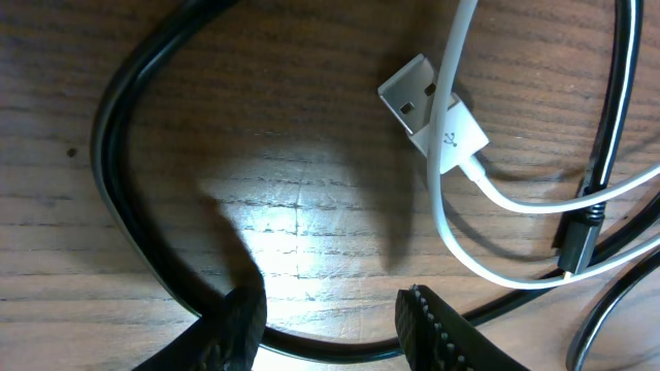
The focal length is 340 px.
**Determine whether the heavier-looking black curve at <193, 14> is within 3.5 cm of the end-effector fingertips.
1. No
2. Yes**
1

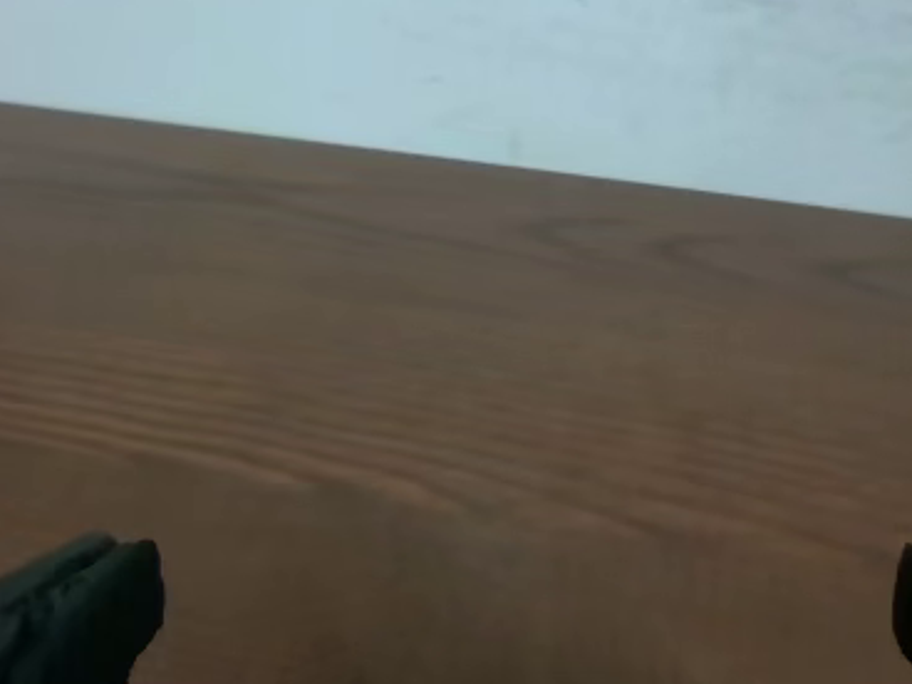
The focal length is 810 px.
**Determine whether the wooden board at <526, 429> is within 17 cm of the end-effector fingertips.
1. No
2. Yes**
1

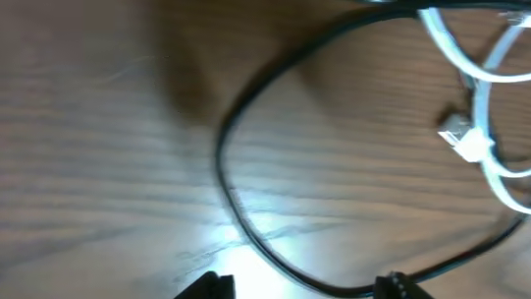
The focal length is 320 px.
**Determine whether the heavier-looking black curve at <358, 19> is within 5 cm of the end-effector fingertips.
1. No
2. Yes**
1

